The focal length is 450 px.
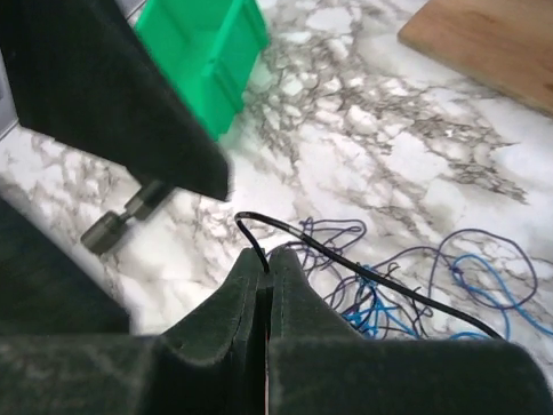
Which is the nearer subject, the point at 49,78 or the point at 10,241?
the point at 10,241

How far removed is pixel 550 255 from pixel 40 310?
35.9 centimetres

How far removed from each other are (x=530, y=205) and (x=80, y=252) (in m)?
0.434

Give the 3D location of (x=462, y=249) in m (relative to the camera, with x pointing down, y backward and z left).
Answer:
(0.034, -0.360, -0.151)

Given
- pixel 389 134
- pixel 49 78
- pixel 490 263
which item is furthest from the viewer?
pixel 389 134

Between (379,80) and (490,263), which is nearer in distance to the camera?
(490,263)

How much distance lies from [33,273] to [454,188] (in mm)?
362

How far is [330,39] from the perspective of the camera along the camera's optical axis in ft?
1.622

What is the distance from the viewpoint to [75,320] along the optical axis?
8.6 centimetres

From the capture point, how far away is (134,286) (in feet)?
1.445

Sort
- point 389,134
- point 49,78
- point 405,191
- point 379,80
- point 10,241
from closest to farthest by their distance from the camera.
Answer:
point 10,241, point 49,78, point 405,191, point 389,134, point 379,80

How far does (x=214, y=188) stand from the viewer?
0.135 m

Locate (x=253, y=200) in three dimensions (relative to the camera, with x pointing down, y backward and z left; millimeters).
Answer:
(-7, -439, 22)

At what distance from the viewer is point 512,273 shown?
0.341 meters

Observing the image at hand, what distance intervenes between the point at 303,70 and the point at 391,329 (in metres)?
0.288

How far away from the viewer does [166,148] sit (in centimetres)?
13.1

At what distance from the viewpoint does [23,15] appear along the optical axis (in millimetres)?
120

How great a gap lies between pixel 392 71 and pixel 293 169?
0.475 ft

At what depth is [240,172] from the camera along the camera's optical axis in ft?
1.500

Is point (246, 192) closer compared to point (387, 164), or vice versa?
point (387, 164)

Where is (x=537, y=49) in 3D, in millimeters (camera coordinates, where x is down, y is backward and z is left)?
(-145, -398, -239)

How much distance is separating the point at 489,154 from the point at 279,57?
0.252 m

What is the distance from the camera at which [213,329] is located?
81mm
